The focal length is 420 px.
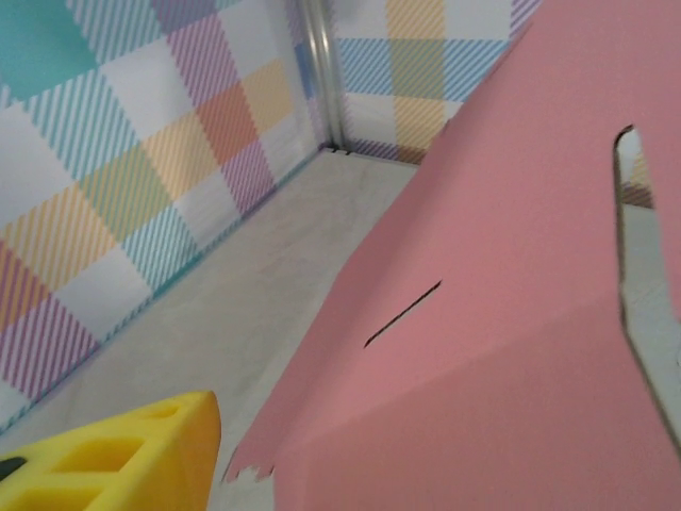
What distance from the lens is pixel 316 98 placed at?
73.0 centimetres

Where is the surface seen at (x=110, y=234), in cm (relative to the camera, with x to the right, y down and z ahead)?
(-26.3, -2.6, 48.7)

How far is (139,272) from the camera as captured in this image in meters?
0.531

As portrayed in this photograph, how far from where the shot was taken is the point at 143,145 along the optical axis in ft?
1.613

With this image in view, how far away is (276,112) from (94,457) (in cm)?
64.8

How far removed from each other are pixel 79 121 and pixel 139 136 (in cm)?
6.9

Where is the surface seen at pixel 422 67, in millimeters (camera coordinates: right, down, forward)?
(133, -284, 623)

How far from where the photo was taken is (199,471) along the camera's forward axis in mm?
79

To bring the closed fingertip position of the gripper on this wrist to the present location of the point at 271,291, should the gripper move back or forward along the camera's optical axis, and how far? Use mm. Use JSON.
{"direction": "forward", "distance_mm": 414}

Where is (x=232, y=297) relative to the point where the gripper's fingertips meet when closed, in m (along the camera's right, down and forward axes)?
(-0.125, 0.015, 0.418)

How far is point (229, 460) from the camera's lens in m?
0.359

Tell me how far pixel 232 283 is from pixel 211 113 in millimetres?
231

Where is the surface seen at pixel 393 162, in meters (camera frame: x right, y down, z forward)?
(0.095, -0.153, 0.677)

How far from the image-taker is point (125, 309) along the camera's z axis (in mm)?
527

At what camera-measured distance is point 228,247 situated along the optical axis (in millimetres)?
585

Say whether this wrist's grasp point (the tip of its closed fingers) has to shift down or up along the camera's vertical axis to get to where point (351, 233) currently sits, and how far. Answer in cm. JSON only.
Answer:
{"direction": "up", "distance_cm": 6.6}

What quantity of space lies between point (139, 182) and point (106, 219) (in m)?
0.059

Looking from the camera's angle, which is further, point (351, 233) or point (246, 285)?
point (351, 233)

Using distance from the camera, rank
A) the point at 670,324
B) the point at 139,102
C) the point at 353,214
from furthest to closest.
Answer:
1. the point at 353,214
2. the point at 139,102
3. the point at 670,324

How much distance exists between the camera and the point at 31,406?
461mm

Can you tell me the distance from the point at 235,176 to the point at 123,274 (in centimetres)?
21.1

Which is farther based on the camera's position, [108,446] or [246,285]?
[246,285]

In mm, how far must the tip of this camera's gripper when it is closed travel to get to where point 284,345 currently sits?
361

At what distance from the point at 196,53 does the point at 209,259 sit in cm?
26.3

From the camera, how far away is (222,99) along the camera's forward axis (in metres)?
0.569

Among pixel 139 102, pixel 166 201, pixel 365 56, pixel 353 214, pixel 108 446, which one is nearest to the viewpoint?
pixel 108 446

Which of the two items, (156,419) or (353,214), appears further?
(353,214)
